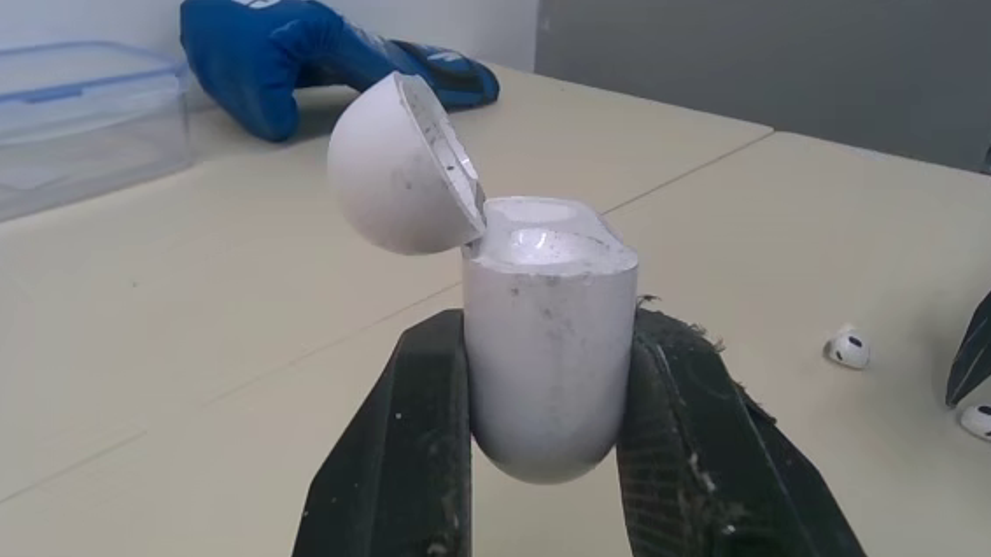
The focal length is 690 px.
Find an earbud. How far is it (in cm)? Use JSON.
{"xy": [846, 347], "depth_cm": 29.4}
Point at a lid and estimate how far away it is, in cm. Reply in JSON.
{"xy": [403, 177], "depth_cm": 7.0}
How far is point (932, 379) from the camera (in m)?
0.292
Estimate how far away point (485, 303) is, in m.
0.076
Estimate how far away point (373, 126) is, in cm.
7.2
